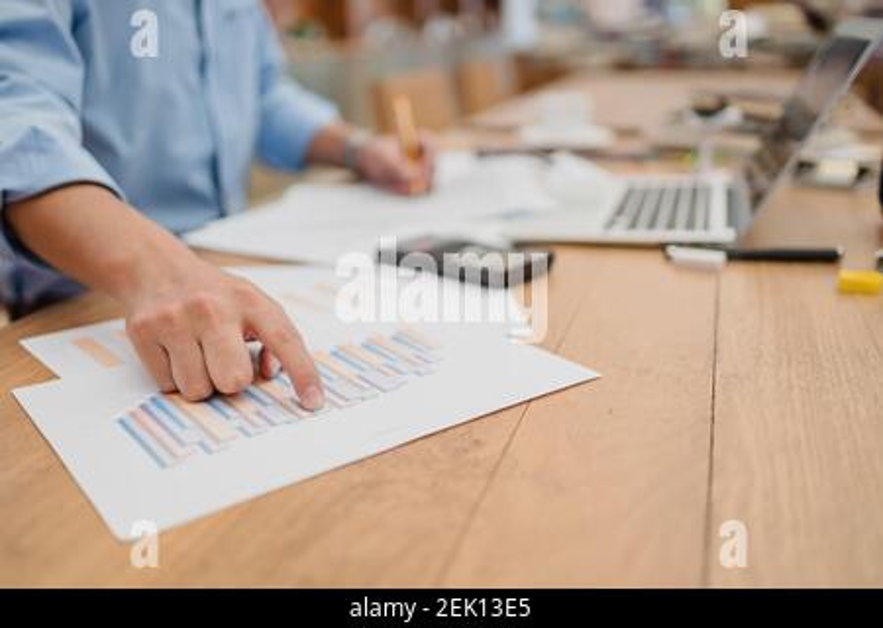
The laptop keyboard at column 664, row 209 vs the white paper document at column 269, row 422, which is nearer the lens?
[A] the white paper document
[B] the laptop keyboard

[A]

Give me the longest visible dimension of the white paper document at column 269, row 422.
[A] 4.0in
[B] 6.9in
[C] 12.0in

[C]

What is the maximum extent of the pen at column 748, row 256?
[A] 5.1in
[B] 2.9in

[A]

